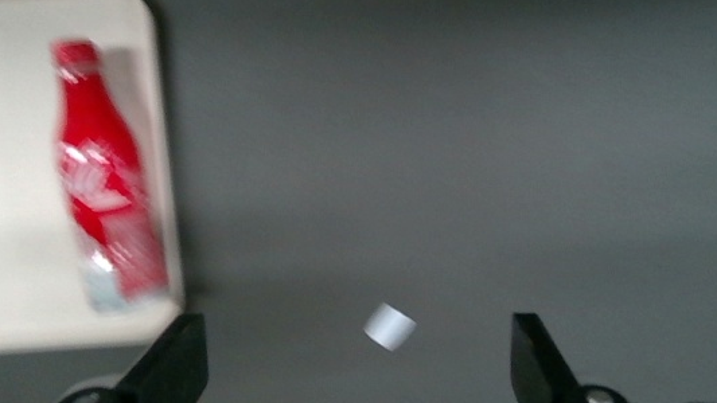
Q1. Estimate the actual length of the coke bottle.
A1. 18.2 cm

